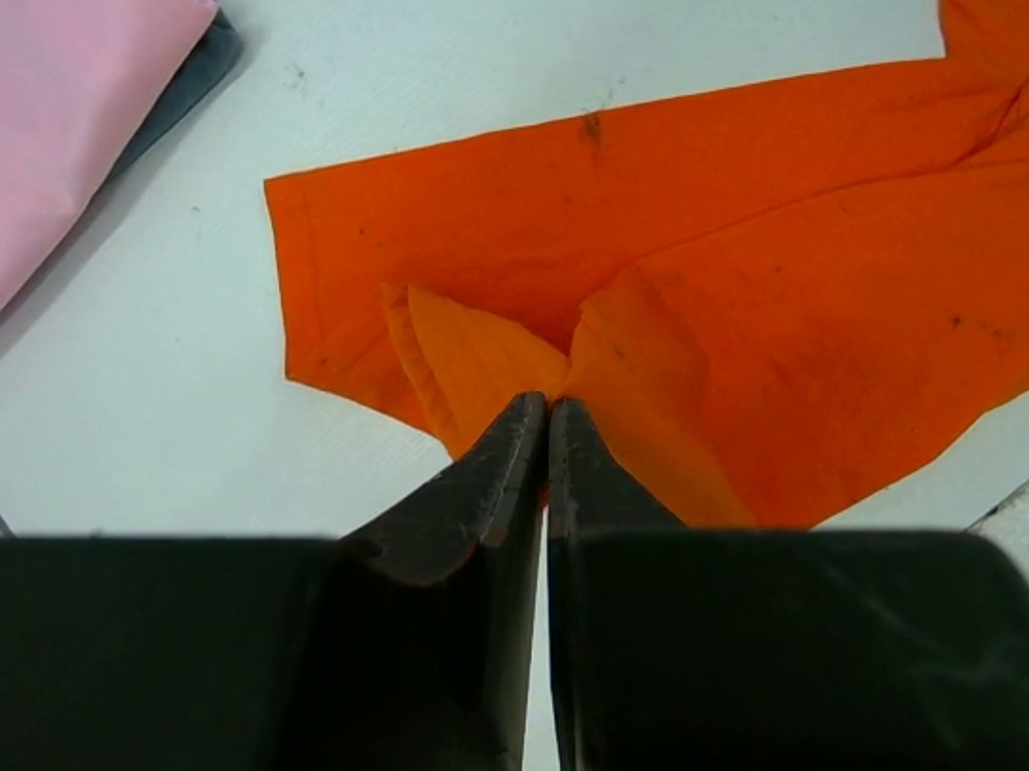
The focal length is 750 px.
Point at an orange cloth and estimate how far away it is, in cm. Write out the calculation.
Position in the image: (785, 282)
Endpoints: (729, 90), (879, 486)
Apparent span = √((879 − 729)² + (486 − 90)²) = 423 px
True span ≈ 21.6 cm
Distance from the camera = focal length × true span ÷ apparent span = 750 × 21.6 ÷ 423 = 38.3 cm
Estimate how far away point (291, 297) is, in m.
0.406
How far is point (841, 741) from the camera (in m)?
0.030
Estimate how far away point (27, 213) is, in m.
0.376
